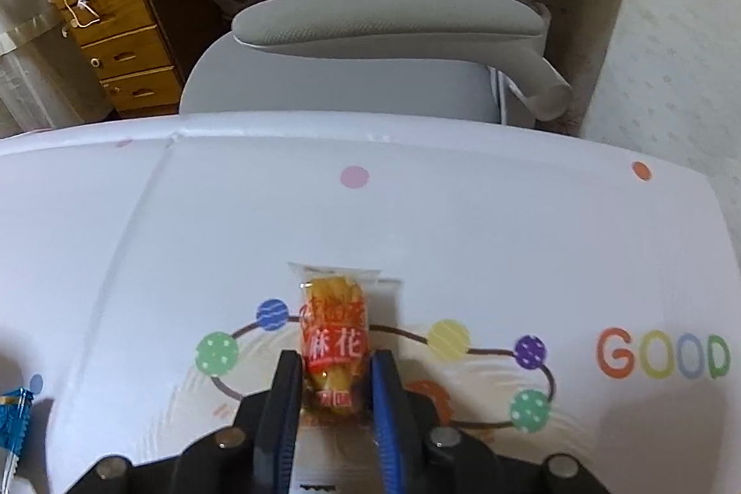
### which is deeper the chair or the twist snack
Probably the chair.

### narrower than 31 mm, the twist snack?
Yep.

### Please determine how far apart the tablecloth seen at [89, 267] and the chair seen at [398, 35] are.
I get 225 mm.

